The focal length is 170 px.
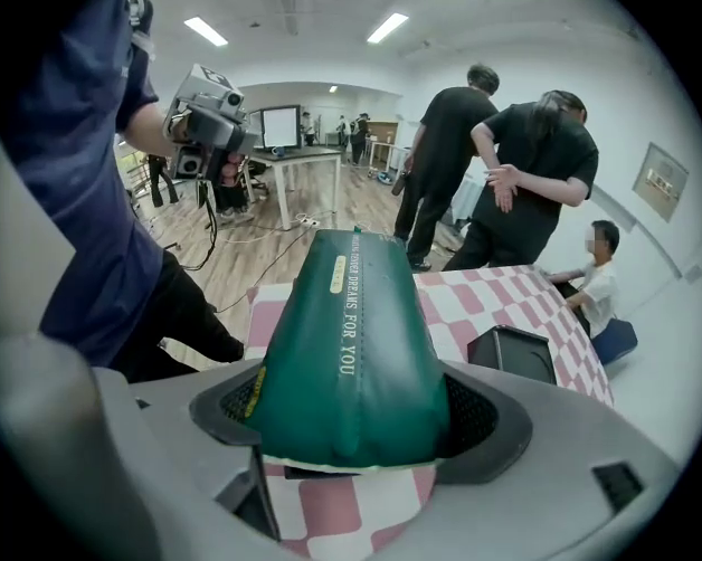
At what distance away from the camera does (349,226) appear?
190.7cm

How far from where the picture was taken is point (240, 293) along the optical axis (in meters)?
1.16

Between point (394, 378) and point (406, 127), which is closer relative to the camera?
point (394, 378)

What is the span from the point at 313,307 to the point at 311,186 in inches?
124.41

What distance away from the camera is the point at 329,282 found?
10.3cm

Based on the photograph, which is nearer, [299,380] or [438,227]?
[299,380]

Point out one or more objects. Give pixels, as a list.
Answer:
- packet (352,341)
- black box (512,352)

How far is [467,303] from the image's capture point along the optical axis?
1.076 feet

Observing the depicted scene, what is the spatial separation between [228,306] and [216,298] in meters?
0.15

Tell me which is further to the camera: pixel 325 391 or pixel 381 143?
pixel 381 143

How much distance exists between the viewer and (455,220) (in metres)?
2.15

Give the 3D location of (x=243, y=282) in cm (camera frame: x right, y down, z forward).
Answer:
(-87.4, 1.6, 123.0)

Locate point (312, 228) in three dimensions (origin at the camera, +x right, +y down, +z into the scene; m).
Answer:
(-0.428, -0.575, 1.790)

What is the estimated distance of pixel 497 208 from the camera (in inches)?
22.12

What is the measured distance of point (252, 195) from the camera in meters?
2.06

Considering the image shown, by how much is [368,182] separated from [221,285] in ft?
10.43

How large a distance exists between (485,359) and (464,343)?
6.1 cm

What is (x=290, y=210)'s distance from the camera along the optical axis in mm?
2022
